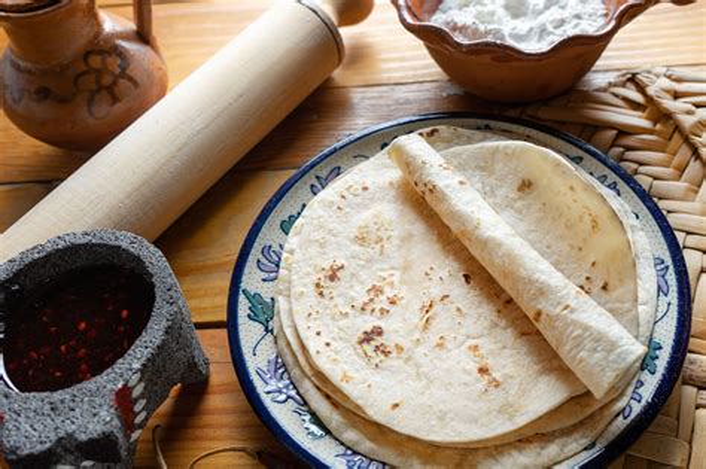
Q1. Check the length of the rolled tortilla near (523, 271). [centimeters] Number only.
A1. 17.7

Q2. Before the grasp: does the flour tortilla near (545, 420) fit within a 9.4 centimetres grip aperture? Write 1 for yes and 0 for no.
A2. 0

